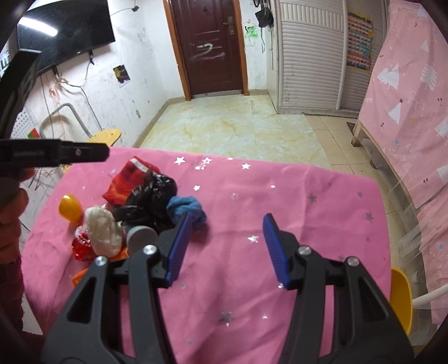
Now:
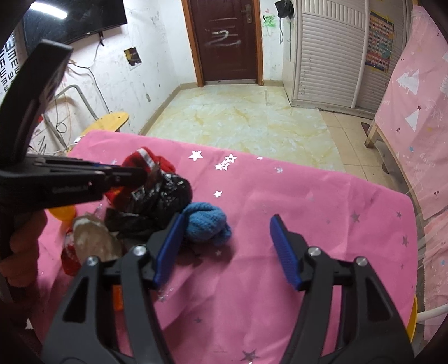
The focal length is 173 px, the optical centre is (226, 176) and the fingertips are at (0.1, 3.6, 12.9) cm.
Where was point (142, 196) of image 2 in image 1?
[140, 192]
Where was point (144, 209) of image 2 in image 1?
[140, 202]
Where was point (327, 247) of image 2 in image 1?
[285, 223]
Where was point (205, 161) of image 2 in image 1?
[187, 165]
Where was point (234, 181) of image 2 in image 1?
[209, 177]
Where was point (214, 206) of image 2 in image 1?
[193, 198]
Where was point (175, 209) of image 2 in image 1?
[164, 200]
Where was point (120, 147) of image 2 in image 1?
[117, 159]
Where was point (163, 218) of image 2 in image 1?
[154, 207]
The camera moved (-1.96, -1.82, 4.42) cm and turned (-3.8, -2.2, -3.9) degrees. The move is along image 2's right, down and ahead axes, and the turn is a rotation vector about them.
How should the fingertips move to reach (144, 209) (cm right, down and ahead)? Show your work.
In image 1: (140, 202)
Lens distortion: too large to triangulate
Estimated depth ≈ 11.5 cm
Right of the camera ≈ -6.1 cm
Down from the camera ≈ 2.4 cm
From the fingertips = (right, down, depth) − fingertips = (-6.1, 2.4, 11.5) − (0.1, 3.6, 12.9) = (-6.2, -1.2, -1.4) cm
Between the fingers? no
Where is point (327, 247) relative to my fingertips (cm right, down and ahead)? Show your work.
In image 1: (285, 223)
Lens distortion: too large to triangulate
Estimated depth ≈ 11.3 cm
Right of the camera ≈ 8.0 cm
Down from the camera ≈ 5.7 cm
From the fingertips = (right, down, depth) − fingertips = (8.0, 5.7, 11.3) − (0.1, 3.6, 12.9) = (7.9, 2.1, -1.6) cm
Between the fingers? no
